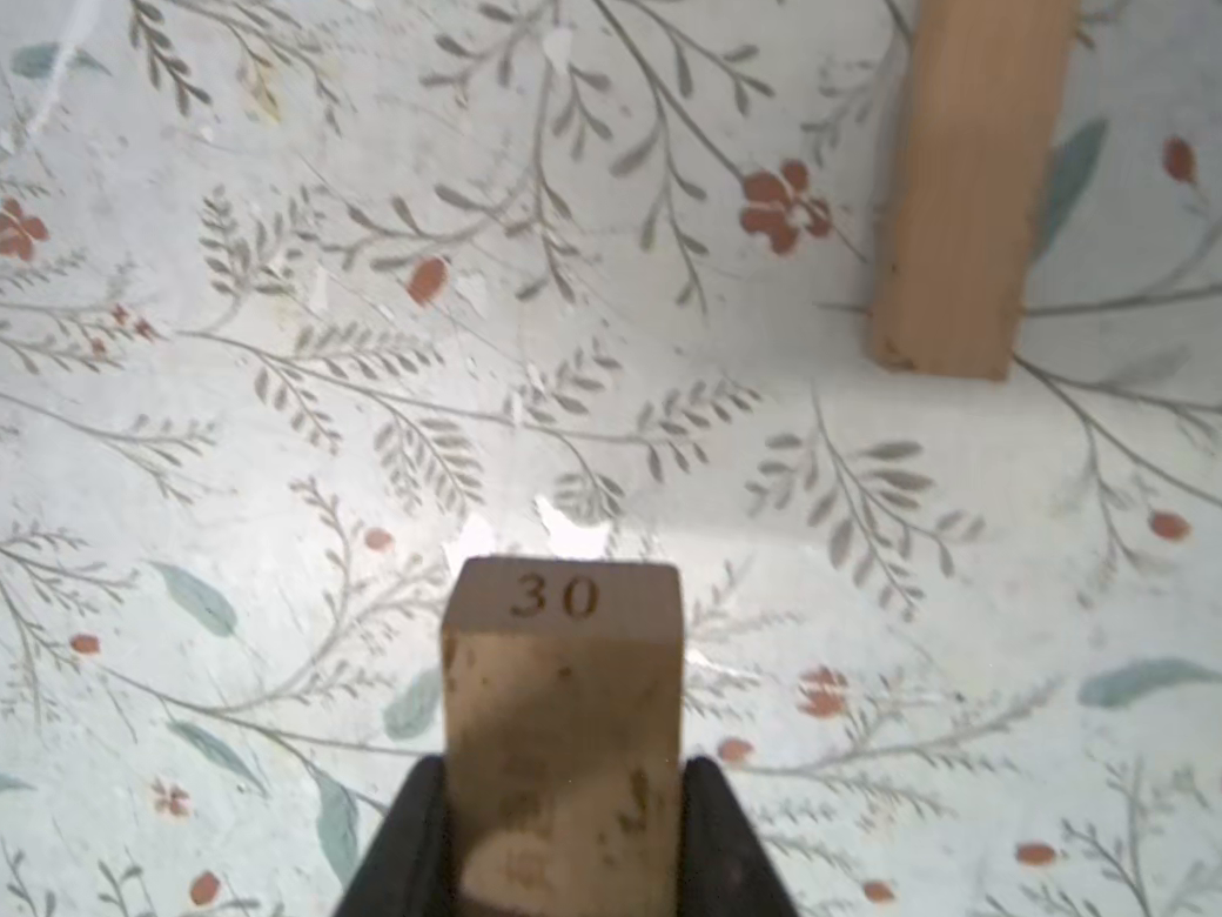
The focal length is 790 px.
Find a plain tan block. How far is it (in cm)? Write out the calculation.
Location: (558, 638)
Opposite edges: (450, 815), (679, 815)
Apparent size = 679 − 450 = 229 px
Real size ≈ 2.4 cm
Distance = focal length × real size ÷ apparent size = 790 × 2.4 ÷ 229 = 8.3 cm
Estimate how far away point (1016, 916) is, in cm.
18.8
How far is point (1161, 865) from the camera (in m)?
0.181
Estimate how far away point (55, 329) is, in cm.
19.5
